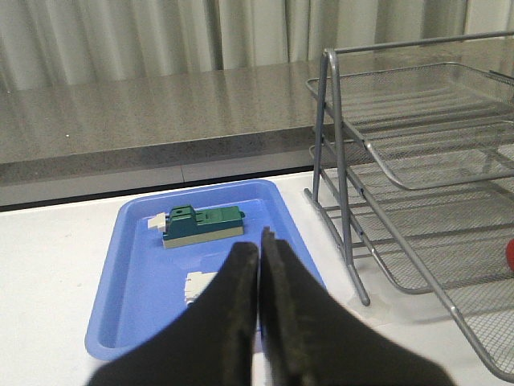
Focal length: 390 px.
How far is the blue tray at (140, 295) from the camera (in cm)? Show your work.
True span ≈ 26.4 cm
Opposite edges: (98, 288), (291, 218)
Span in the image = √((291 - 98)² + (288 - 218)²) = 205 px
Distance from the camera = focal length × true span / span in the image = 390 × 26.4 / 205 = 50.2 cm
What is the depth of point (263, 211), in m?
0.637
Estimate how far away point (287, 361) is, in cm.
6.2
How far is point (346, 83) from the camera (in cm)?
65.7
